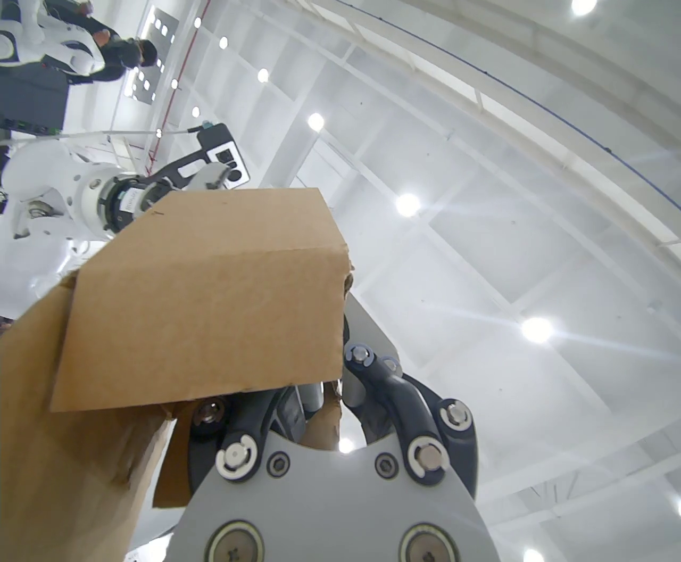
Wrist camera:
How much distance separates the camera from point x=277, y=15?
About 5232 millimetres from the camera.
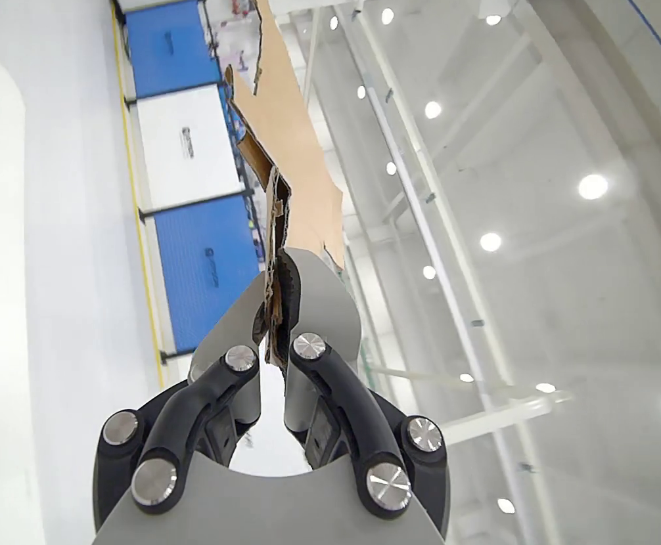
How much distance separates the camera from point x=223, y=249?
About 3060 millimetres from the camera.
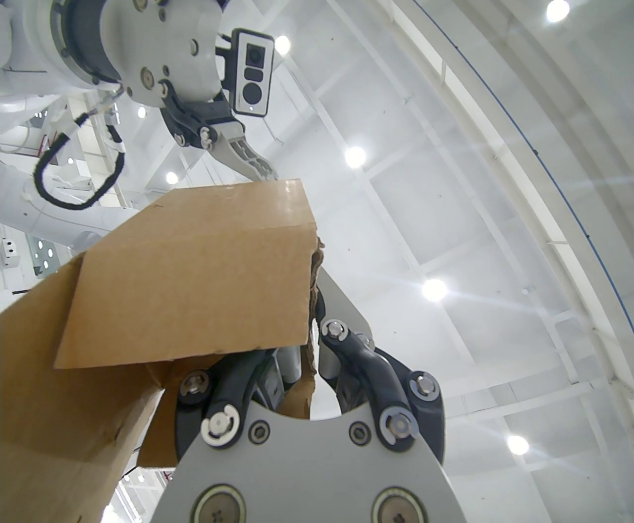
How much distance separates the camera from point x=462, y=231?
About 4224 millimetres from the camera.
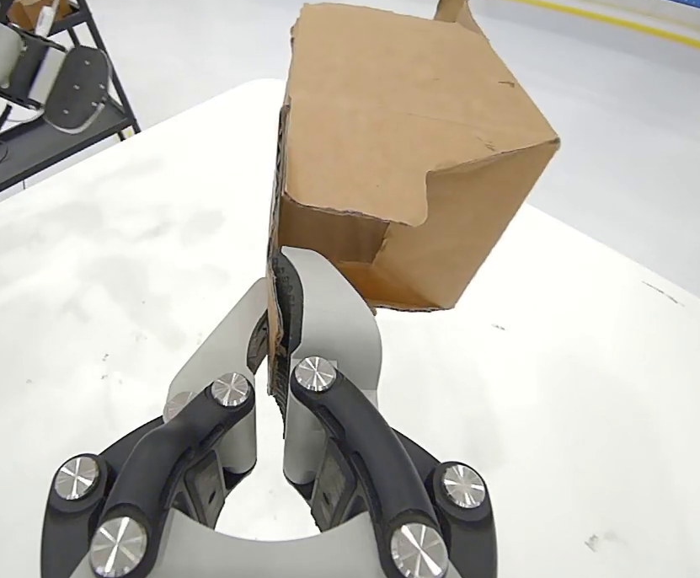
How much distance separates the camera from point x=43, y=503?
About 275 millimetres from the camera.
